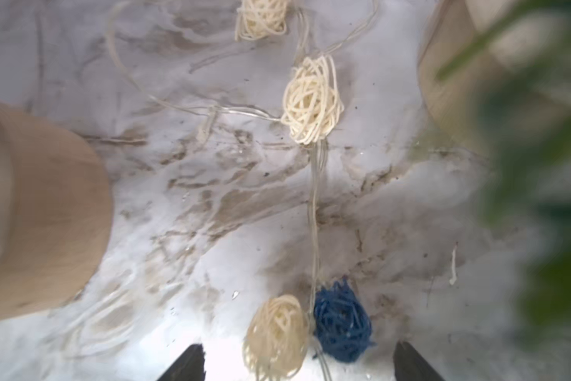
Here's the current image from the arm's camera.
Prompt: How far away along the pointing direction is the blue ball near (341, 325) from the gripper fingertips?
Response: 18 millimetres.

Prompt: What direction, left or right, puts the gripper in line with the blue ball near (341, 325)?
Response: Right.

